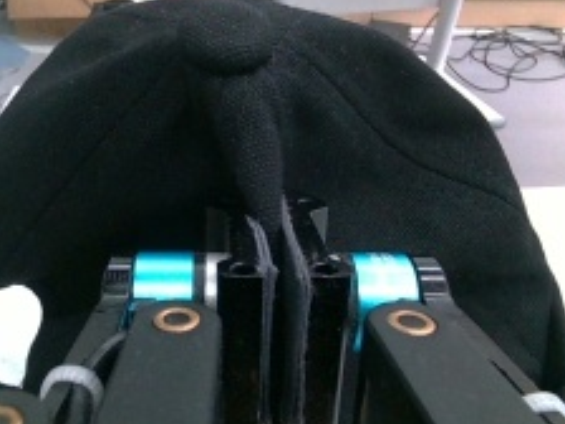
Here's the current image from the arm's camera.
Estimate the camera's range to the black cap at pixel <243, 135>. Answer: 8.7 centimetres
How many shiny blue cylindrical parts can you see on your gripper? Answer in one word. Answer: Two
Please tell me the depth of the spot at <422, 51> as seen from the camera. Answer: 216.5 centimetres
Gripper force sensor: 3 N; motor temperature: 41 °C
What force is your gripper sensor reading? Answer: 3 N
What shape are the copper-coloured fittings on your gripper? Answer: Round, like rings
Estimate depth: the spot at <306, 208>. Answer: 10.1 centimetres
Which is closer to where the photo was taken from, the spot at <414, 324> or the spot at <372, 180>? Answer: the spot at <414, 324>
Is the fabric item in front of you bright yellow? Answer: No, the fabric item is black.
